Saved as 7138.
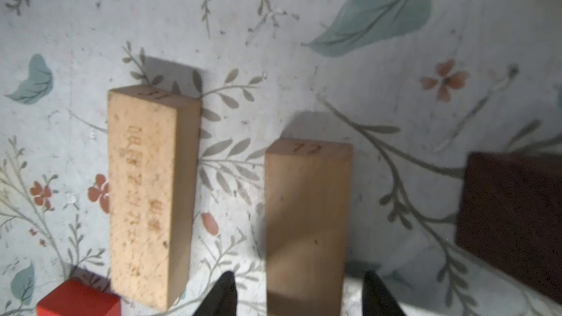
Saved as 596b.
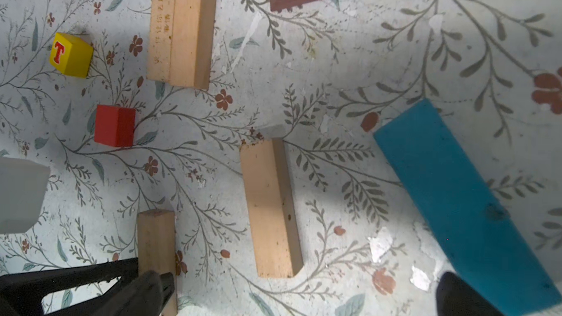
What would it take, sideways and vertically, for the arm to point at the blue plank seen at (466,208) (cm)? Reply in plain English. Shift 7.4cm right and 0.5cm up.
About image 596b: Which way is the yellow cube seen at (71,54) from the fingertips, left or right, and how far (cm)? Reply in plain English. 20.0cm left, approximately.
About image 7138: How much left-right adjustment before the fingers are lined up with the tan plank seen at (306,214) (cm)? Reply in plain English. Estimate: 0.3cm right.
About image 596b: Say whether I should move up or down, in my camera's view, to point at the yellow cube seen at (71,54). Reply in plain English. That's a move up.
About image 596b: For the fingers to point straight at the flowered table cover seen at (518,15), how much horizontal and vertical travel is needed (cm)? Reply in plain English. Shift 9.9cm right and 7.4cm up.
